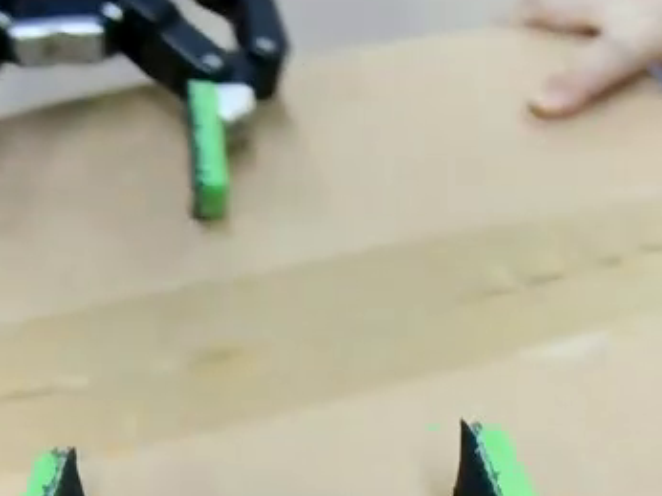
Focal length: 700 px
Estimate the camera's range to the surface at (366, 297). 187 mm.
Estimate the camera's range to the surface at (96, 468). 148 mm.
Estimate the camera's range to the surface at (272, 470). 148 mm.
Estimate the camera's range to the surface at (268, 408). 158 mm.
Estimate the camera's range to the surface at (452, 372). 165 mm.
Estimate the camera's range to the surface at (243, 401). 159 mm.
